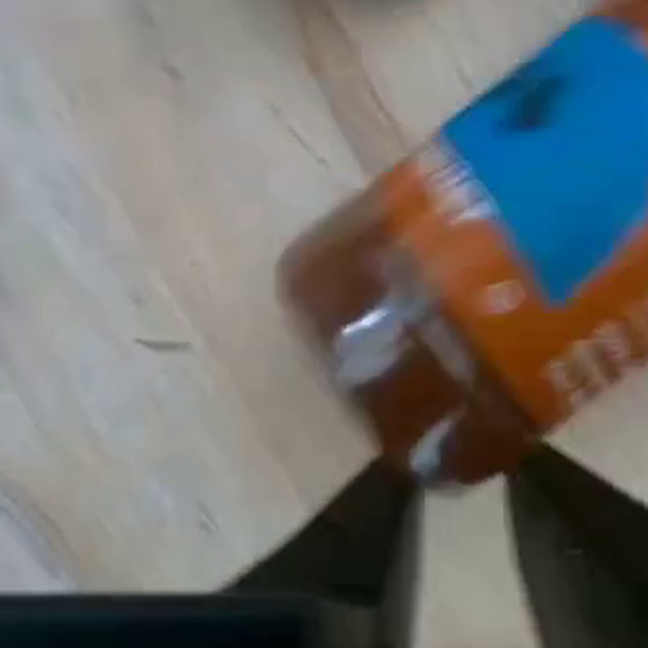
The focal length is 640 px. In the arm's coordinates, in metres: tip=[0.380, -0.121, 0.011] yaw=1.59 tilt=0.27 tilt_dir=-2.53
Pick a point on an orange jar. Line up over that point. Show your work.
Orange jar: at (570, 239)
Going straight down, the gripper lands at: (457, 453)
Gap right in the picture ≈ 0.016 m
Gap up in the picture ≈ 0.035 m
Picture right, in the arm's axes = (cos(yaw), sin(yaw)) = (cos(1.59), sin(1.59)) = (-0.019, 1.000)
Picture up, in the arm's axes = (-sin(yaw), cos(yaw)) = (-1.000, -0.019)
Move = gap right × picture right + gap up × picture up = 0.016 × (-0.019, 1.000) + 0.035 × (-1.000, -0.019) = (-0.035, 0.015) m
New position = tip + move = (0.380, -0.121) + (-0.035, 0.015) = (0.345, -0.106) m
Distance to move = √((-0.035)² + 0.015²) = 0.038 m
Lined up before moving (within 0.02 m)? 0.038 ≥ 0.02, so no
